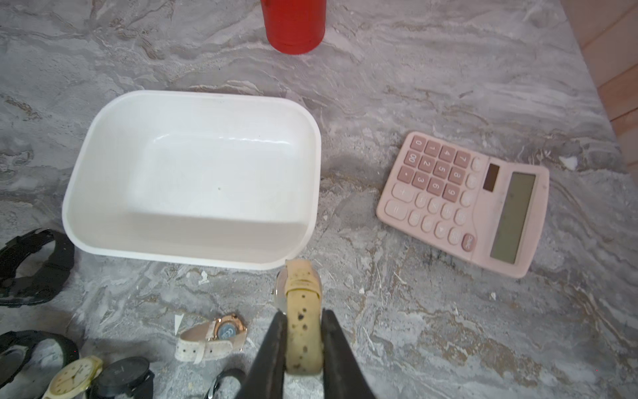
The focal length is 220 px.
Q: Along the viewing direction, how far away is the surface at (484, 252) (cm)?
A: Somewhere near 22.9 centimeters.
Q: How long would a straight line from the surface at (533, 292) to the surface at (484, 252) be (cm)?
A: Roughly 8.2 centimeters in a straight line.
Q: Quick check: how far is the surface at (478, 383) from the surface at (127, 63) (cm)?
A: Roughly 59.7 centimeters.
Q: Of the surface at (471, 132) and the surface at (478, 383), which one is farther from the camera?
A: The more distant is the surface at (471, 132).
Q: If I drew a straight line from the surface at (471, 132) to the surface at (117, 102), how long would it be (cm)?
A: About 43.6 centimeters apart.
